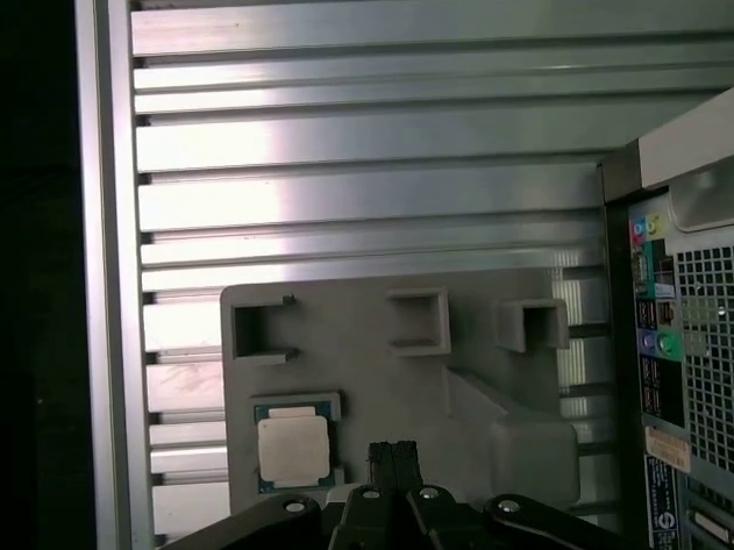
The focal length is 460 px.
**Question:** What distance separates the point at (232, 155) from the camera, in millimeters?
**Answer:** 308 mm

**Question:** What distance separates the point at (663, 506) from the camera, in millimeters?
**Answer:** 288 mm

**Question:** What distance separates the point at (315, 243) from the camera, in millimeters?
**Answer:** 308 mm

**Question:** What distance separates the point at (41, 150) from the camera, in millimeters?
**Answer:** 1130 mm

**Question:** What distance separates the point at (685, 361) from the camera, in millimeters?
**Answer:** 251 mm

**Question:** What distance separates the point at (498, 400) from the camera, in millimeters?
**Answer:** 203 mm

